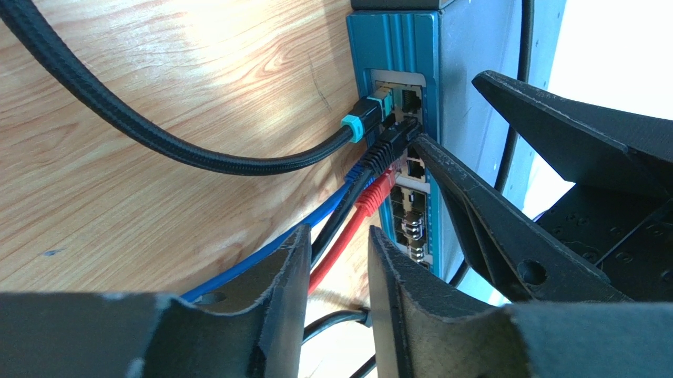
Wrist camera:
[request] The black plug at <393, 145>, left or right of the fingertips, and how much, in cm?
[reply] Right by 2.5 centimetres
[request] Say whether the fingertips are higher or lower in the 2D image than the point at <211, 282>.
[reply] Higher
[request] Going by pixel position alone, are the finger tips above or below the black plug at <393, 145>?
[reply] Below
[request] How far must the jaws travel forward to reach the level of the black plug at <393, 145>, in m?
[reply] 0.041 metres
